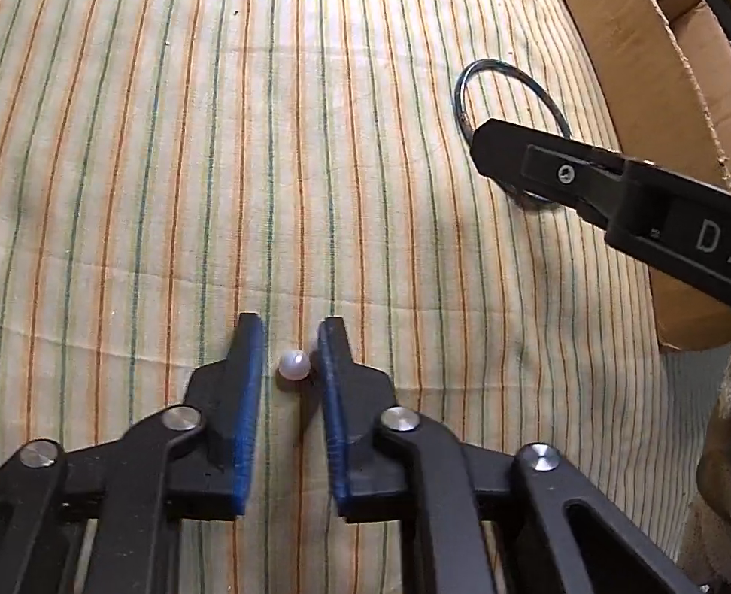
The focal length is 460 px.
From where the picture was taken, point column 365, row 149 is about 15 centimeters away.
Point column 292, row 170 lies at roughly 14 centimeters from the camera.
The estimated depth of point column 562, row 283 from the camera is 18 centimeters.
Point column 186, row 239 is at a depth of 12 centimeters.
